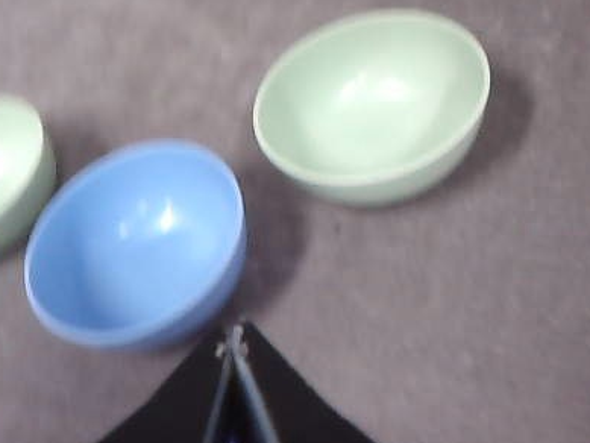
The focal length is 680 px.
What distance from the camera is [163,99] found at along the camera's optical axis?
1.741 feet

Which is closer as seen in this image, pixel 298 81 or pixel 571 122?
pixel 571 122

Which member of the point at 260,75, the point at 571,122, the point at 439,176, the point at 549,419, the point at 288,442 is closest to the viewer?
the point at 288,442

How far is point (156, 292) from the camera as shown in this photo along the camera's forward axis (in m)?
0.420

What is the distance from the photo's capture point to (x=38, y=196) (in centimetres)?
46.1

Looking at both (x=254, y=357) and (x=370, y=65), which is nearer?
(x=254, y=357)

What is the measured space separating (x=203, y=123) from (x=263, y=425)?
0.430m

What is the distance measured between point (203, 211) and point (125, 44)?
9.18 inches

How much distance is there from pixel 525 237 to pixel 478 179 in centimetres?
4.8

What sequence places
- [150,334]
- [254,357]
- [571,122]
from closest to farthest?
[254,357], [150,334], [571,122]

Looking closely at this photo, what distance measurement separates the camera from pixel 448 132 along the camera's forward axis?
420mm

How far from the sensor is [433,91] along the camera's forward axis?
438 millimetres

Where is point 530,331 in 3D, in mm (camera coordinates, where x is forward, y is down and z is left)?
(353, 54, -115)

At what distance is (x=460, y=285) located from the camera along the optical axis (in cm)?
37.6

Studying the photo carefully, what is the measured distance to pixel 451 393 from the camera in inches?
13.56

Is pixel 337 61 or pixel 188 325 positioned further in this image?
pixel 337 61

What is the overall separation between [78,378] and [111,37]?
325 millimetres

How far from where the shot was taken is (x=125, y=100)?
54.2 centimetres

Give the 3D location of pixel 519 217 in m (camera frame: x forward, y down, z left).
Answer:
(0.390, -0.002, -0.123)

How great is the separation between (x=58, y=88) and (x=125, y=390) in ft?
0.982

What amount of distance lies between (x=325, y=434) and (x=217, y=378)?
0.022m

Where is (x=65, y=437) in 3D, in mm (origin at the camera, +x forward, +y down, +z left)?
(383, 123, 130)

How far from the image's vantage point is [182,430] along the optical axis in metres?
0.089
